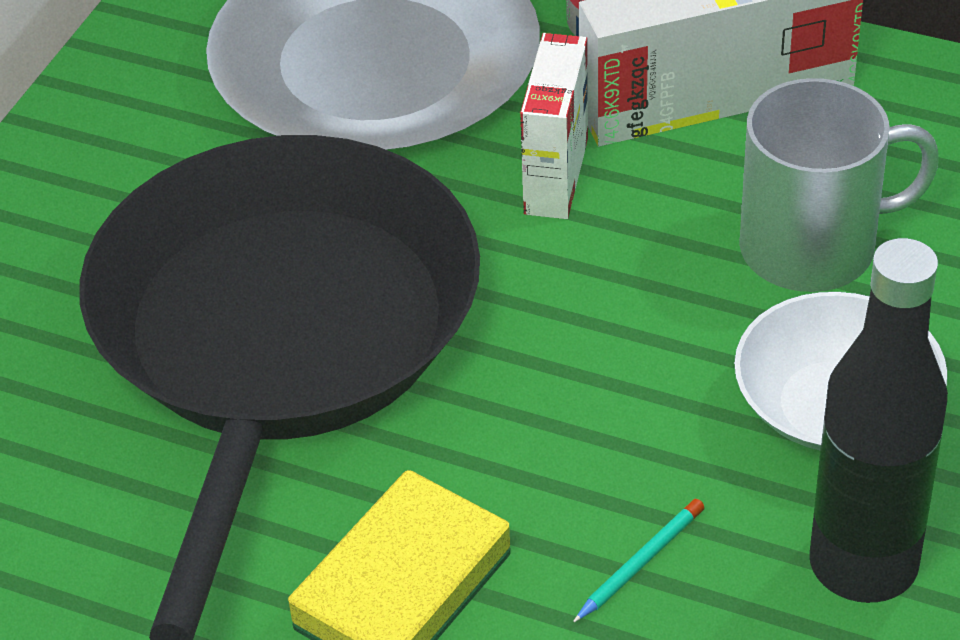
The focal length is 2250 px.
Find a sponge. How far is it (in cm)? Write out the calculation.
Pixel: (402, 567)
Edges: (351, 530), (451, 622)
Size in the image = sqrt((451 - 351)^2 + (622 - 530)^2) = 136 px
True size: about 7.5 cm
Depth = focal length * true size / size in the image = 2250 * 7.5 / 136 = 124.1 cm
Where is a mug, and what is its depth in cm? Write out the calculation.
Pixel: (820, 207)
Edges: (759, 274), (871, 97)
Size in the image = sqrt((871 - 759)^2 + (274 - 97)^2) = 209 px
True size: about 12.7 cm
Depth = focal length * true size / size in the image = 2250 * 12.7 / 209 = 136.7 cm
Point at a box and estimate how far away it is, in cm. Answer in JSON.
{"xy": [705, 57], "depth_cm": 144.4}
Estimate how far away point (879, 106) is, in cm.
133.9
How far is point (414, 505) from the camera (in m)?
1.235
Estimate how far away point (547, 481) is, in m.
1.279
